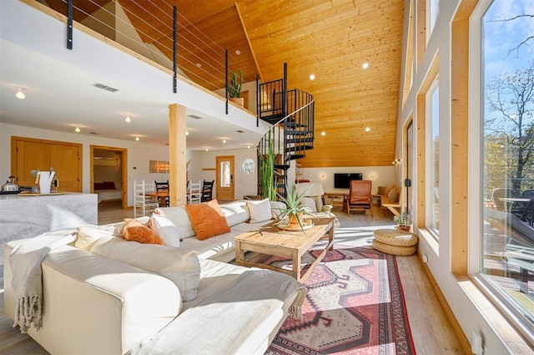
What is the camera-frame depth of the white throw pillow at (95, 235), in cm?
172.9
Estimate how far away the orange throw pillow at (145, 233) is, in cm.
174.3
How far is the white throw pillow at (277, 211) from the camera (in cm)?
415.6
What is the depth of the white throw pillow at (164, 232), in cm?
208.4
